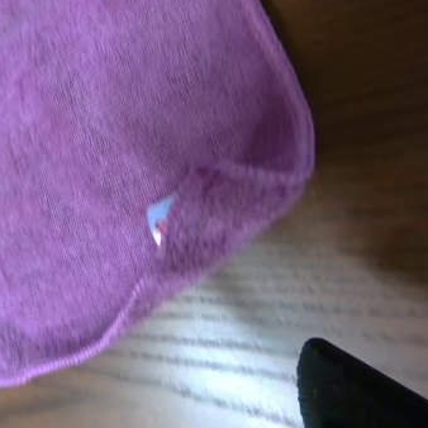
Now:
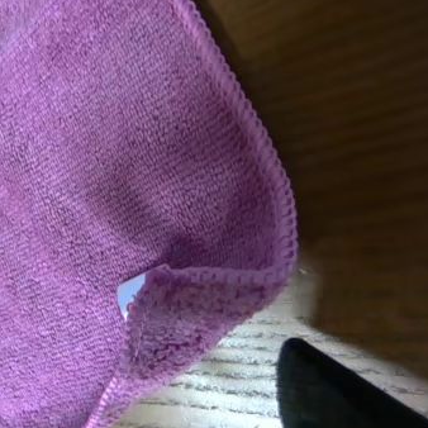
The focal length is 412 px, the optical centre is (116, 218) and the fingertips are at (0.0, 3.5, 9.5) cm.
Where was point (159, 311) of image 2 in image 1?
[196, 205]
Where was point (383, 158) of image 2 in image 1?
[390, 97]
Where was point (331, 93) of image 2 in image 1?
[352, 39]
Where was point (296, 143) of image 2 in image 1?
[318, 82]
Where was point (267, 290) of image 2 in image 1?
[288, 191]
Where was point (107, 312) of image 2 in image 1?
[134, 231]
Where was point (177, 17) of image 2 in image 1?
out of view
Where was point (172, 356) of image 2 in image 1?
[200, 254]
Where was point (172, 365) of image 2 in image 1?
[199, 263]
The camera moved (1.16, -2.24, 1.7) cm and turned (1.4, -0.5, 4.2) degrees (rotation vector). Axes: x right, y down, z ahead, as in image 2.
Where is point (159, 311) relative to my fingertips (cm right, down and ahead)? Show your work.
Same point in image 1: (196, 205)
Lens distortion: small
Corrected for the turn = (196, 205) rotated by (-1.4, 0.5, -4.2) degrees = (199, 209)
Disparity in y = 209 - 311 = -102 px
Pixels from centre = 209 - 218 = -9 px
Depth = (focal length · move down - pixels from centre · move ahead) / disparity = (412 · (-2.24) - (-9) · 1.7) / (-102) = (-922.88 - (-15.3)) / (-102) = -907.58 / (-102) = 8.9 cm
Right of the camera = (x - centre x) · depth / focal length = (159 - 116) · 8.9 / 412 = 0.9 cm
Down from the camera = (y - centre y) · depth / focal length = (311 - 218) · 8.9 / 412 = 2.0 cm
From the fingertips = (right, down, depth) - fingertips = (0.9, 2.0, 8.9) - (0.0, 3.5, 9.5) = (0.9, -1.5, -0.6) cm
Is that point where the fingertips would close? maybe
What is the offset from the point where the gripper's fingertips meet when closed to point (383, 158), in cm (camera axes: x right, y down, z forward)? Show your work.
Same point in image 1: (390, 97)
Lens distortion: small
Corrected for the turn = (390, 97) rotated by (-1.4, 0.5, -4.2) degrees = (384, 87)
Disparity in y = 87 - 158 = -71 px
Pixels from centre = 87 - 218 = -131 px
Depth = (focal length · move down - pixels from centre · move ahead) / disparity = (412 · (-2.24) - (-131) · 1.7) / (-71) = (-922.88 - (-222.7)) / (-71) = -700.18 / (-71) = 9.9 cm
Right of the camera = (x - centre x) · depth / focal length = (383 - 116) · 9.9 / 412 = 6.4 cm
Down from the camera = (y - centre y) · depth / focal length = (158 - 218) · 9.9 / 412 = -1.4 cm
From the fingertips = (right, down, depth) - fingertips = (6.4, -1.4, 9.9) - (0.0, 3.5, 9.5) = (6.4, -4.9, 0.4) cm
Is that point where the fingertips would close? no
